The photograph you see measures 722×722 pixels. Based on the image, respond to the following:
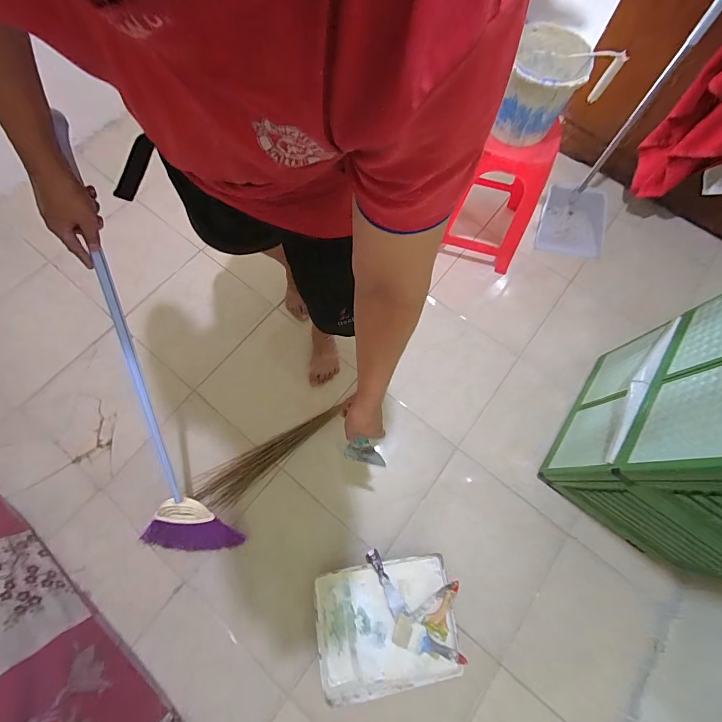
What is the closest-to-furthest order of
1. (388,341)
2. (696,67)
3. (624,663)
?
(388,341) < (624,663) < (696,67)

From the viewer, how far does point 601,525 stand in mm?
1090

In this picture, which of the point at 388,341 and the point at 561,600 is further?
the point at 561,600

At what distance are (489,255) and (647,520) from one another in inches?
37.48

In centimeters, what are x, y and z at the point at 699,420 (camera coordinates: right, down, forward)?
(60.9, 10.6, 65.3)

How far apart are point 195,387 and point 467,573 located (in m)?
1.032

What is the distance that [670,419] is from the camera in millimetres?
722

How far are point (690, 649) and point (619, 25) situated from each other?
1.996 meters

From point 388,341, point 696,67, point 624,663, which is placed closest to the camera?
point 388,341

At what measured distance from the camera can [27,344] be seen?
1.279 m

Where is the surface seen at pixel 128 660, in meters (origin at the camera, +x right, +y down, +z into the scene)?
(-0.579, 0.743, 0.953)

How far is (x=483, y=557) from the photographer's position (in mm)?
1118

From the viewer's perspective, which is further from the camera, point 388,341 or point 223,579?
point 223,579

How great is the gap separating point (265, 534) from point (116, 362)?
76.0 cm

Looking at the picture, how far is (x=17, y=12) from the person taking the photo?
249 mm

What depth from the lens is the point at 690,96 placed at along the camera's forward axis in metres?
1.214

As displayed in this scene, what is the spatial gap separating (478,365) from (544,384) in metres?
0.232

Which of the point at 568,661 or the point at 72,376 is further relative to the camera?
the point at 72,376

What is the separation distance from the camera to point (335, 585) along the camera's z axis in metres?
1.052

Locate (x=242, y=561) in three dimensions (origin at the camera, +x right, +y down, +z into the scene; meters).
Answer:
(-0.342, 0.577, 1.087)

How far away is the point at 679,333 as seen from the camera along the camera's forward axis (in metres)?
0.902

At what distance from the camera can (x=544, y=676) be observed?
1.061 metres

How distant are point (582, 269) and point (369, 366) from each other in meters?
1.269
